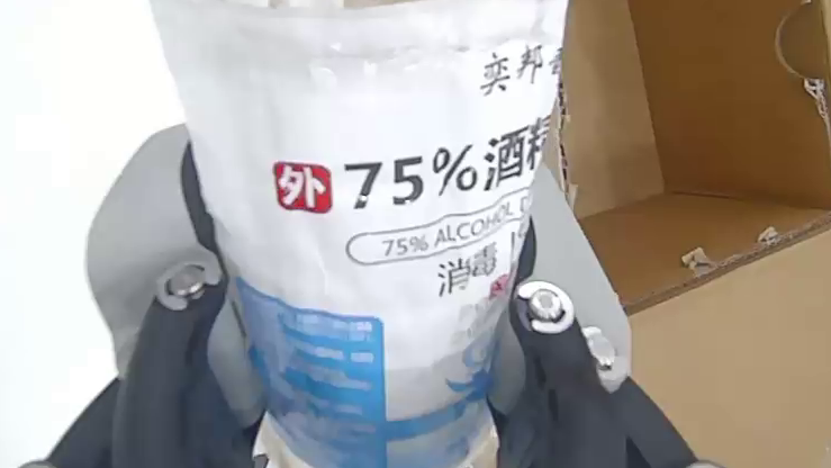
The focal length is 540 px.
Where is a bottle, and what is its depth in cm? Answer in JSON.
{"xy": [350, 47], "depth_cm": 6.2}
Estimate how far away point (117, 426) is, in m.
0.073
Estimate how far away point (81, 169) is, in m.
0.352
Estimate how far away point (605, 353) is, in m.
0.085
